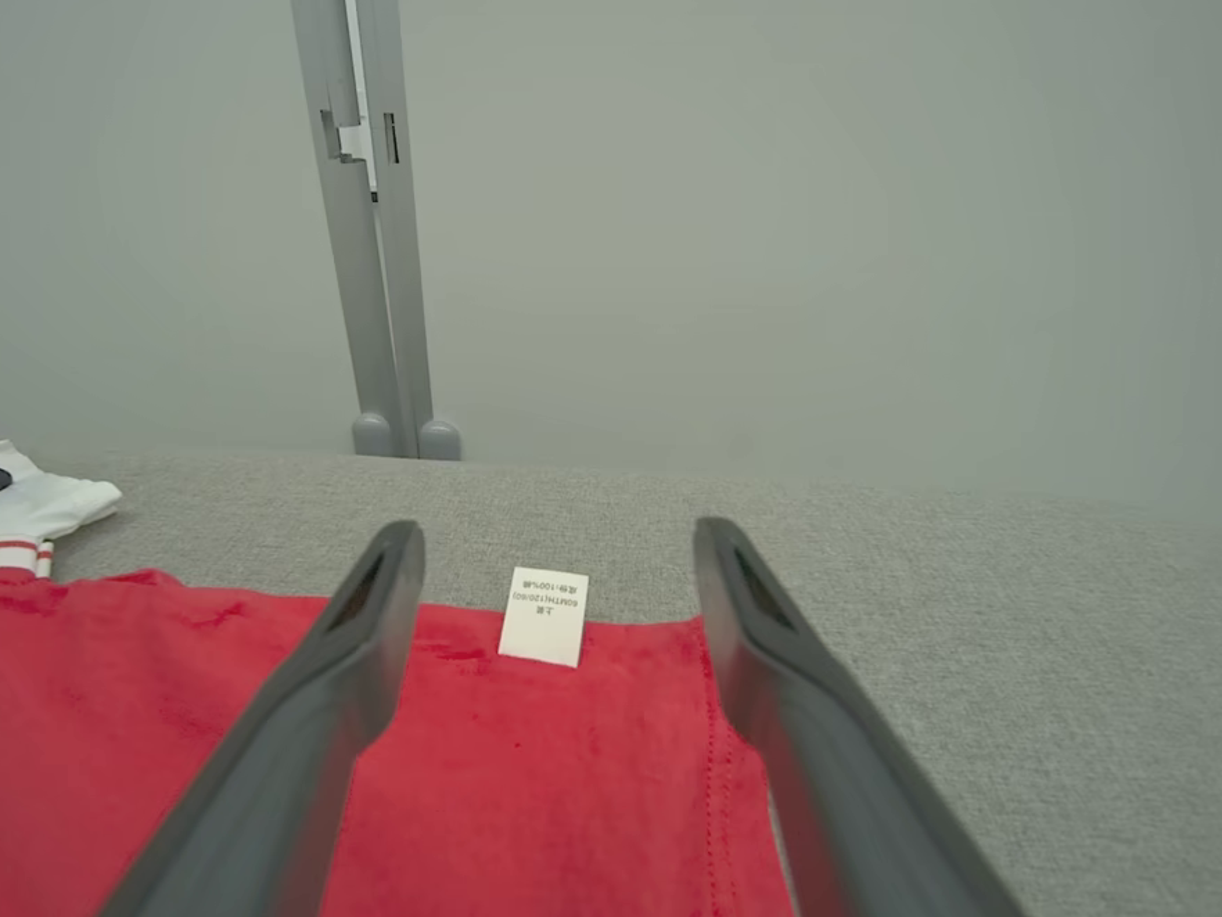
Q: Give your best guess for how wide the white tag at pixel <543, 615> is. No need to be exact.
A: It measures about 3cm.
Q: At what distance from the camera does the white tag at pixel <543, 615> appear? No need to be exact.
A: 23cm from the camera.
